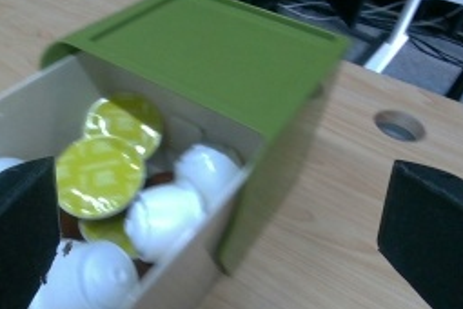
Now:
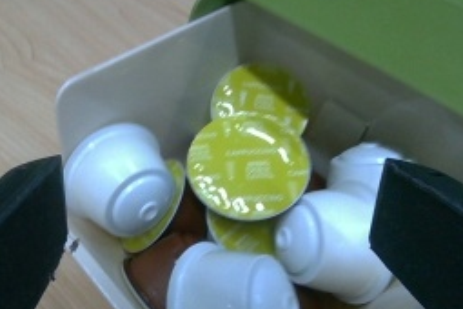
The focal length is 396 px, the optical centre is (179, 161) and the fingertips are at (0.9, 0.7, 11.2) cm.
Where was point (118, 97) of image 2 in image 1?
out of view
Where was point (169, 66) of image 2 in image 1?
[34, 107]
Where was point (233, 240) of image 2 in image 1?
[101, 238]
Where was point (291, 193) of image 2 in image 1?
[128, 192]
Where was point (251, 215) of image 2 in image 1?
[99, 213]
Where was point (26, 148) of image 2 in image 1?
out of view
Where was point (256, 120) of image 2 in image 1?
[106, 140]
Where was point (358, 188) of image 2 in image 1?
[184, 180]
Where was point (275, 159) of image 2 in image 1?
[116, 168]
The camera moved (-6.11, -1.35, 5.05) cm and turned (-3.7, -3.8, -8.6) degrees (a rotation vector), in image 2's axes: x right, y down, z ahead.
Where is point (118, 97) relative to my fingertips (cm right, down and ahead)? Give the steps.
Same point in image 1: out of view, so can't triangulate
Estimated depth ≈ 17.6 cm
Right of the camera = (x − centre x) × depth / focal length = (118 − 179) × 17.6 / 396 = -2.7 cm
Down from the camera = (y − centre y) × depth / focal length = (97 − 161) × 17.6 / 396 = -2.8 cm
From the fingertips = (right, down, depth) − fingertips = (-2.7, -2.8, 17.6) − (0.9, 0.7, 11.2) = (-3.6, -3.5, 6.4) cm
Is that point where the fingertips would close? no
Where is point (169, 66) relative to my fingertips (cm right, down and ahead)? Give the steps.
Same point in image 1: (34, 107)
Lens distortion: small
Corrected for the turn = (34, 107) rotated by (3.7, 3.8, 8.6) degrees = (73, 63)
Disparity in x = 73 − 169 = -96 px
Pixels from centre = 73 − 179 = -106 px
Depth = (focal length × move right − pixels from centre × move ahead) / disparity = (396 × (-6.11) − (-106) × 5.05) / (-96) = (-2419.56 − (-535.3)) / (-96) = -1884.26 / (-96) = 19.6 cm
Right of the camera = (x − centre x) × depth / focal length = (169 − 179) × 19.6 / 396 = -0.5 cm
Down from the camera = (y − centre y) × depth / focal length = (66 − 161) × 19.6 / 396 = -4.7 cm
From the fingertips = (right, down, depth) − fingertips = (-0.5, -4.7, 19.6) − (0.9, 0.7, 11.2) = (-1.4, -5.4, 8.4) cm
Is that point where the fingertips would close? no
